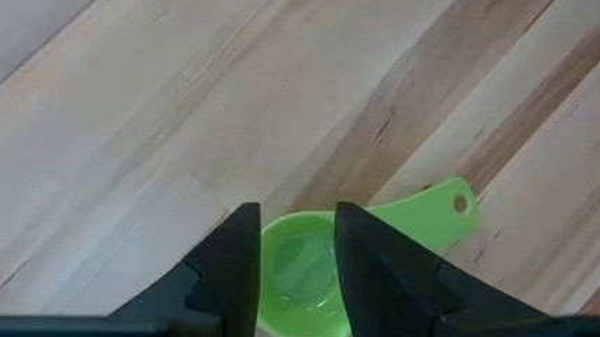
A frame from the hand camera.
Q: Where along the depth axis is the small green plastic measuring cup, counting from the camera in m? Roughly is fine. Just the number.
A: 0.24
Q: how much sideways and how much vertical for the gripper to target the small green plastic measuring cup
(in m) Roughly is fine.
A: right: 0.01, down: 0.11
